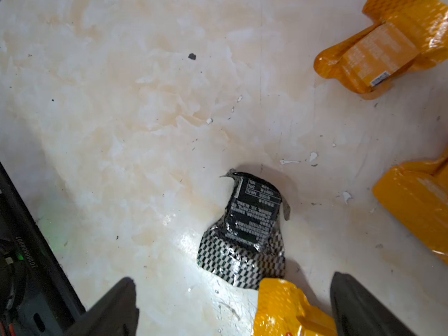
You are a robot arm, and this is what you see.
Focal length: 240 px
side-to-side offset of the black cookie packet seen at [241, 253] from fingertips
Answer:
That's 0.4 cm right.
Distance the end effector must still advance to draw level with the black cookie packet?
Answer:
Estimated 6.0 cm.
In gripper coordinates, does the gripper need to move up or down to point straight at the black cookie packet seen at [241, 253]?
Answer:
Shift down.
